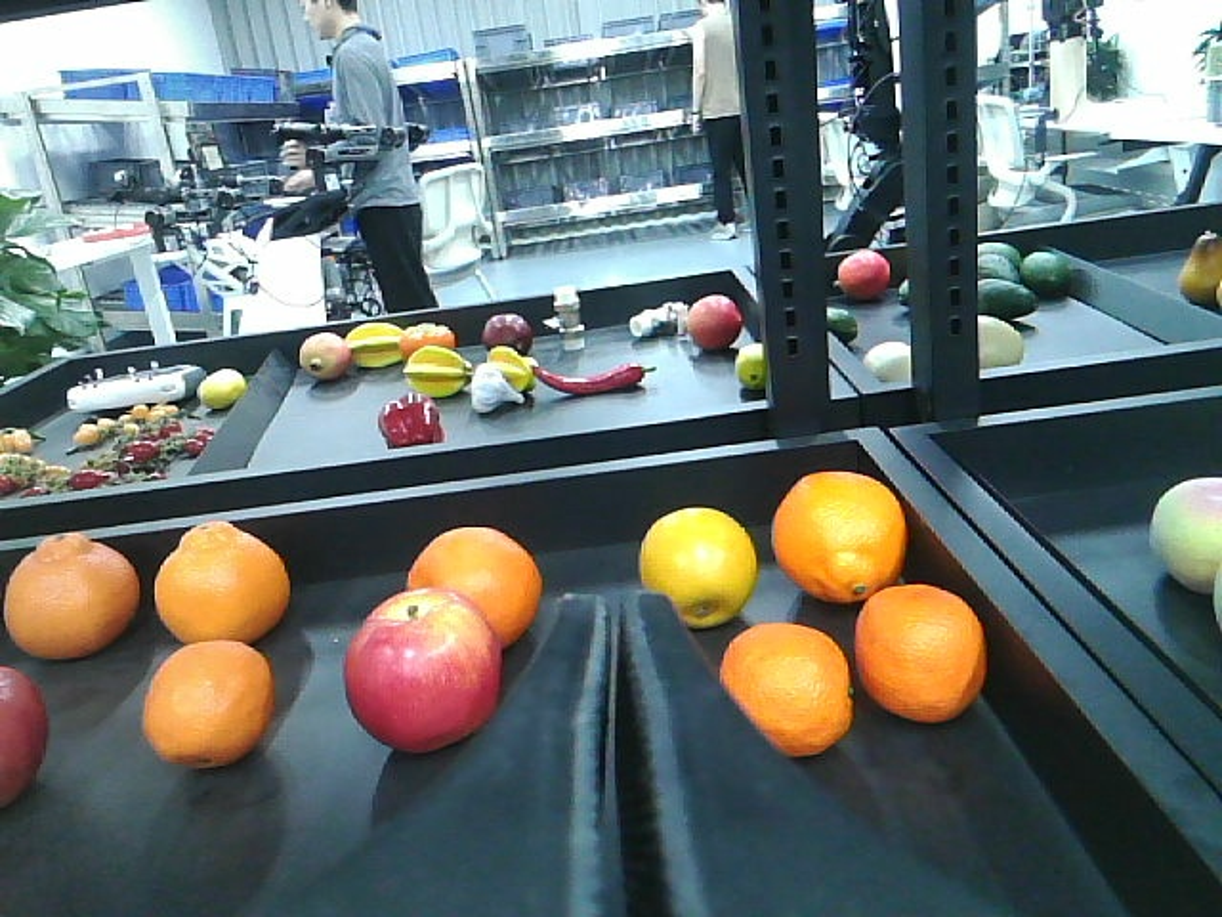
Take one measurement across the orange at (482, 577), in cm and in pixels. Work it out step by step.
Physical span: about 9.1 cm
Endpoints: (428, 545), (537, 609)
Apparent span = sqrt((537 - 428)^2 + (609 - 545)^2) = 126 px
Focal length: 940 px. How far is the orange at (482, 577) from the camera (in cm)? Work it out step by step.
Distance from the camera = focal length * physical span / apparent span = 940 * 9.1 / 126 = 67.9 cm
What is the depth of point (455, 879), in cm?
6.0
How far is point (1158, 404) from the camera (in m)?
0.792
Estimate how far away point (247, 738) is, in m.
0.597
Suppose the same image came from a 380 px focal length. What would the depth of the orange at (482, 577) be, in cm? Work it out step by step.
Distance from the camera = focal length * physical span / apparent span = 380 * 9.1 / 126 = 27.4 cm
